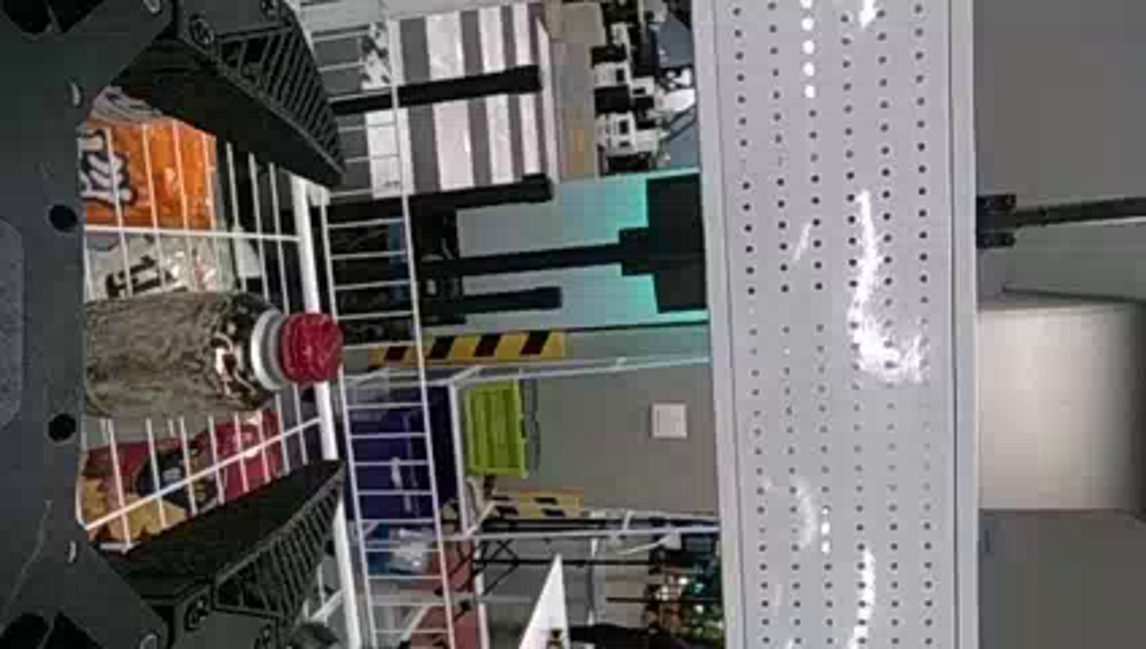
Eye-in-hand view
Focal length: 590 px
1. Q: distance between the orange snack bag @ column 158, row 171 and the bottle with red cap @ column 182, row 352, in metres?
0.296 m.
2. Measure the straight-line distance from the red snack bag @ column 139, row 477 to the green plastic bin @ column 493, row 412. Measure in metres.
1.475 m.
